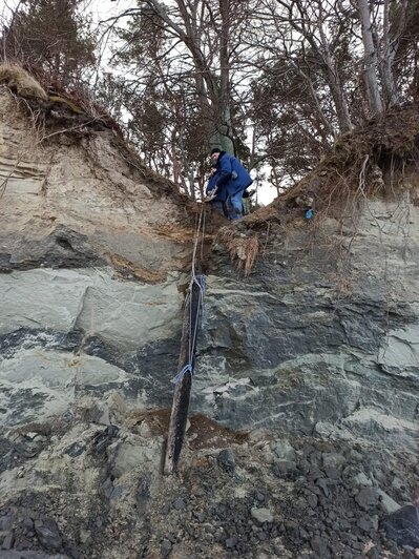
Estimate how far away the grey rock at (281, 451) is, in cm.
385.9
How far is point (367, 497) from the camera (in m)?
3.420
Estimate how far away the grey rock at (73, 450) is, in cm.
350.6
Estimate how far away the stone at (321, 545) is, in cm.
301.8
